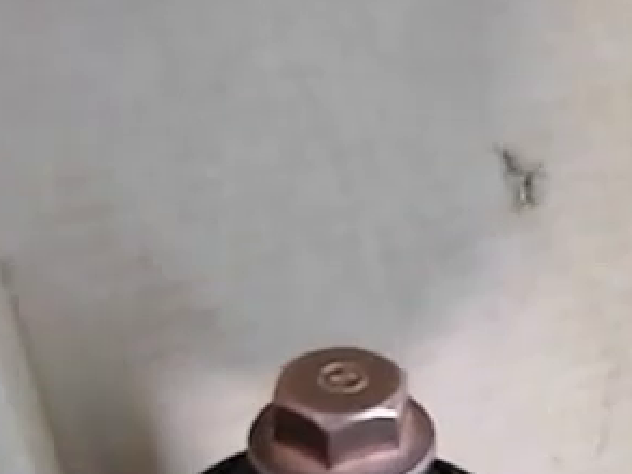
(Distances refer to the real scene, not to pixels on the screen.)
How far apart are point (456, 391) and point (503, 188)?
0.120 ft

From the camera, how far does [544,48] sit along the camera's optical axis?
0.167 metres

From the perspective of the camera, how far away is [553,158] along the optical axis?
170 millimetres

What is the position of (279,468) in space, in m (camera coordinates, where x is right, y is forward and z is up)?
(-0.004, 0.109, -0.026)

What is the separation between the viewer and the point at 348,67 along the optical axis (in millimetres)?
158

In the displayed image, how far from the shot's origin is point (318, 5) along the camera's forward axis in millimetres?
155

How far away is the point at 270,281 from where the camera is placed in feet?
0.514

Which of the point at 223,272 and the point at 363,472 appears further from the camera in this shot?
the point at 223,272

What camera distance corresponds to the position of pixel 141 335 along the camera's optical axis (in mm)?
152

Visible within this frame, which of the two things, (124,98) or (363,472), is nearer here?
(363,472)

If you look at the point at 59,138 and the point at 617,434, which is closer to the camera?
the point at 59,138

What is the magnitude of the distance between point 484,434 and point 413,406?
0.061 meters

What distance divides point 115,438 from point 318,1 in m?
0.075

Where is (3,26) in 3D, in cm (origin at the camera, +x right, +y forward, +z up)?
(-4.3, 14.3, 2.9)

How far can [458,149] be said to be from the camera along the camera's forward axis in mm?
164

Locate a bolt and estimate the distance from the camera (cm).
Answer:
(339, 425), 10.5 cm

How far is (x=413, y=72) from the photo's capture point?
16.1cm

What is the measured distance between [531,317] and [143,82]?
7.7 cm
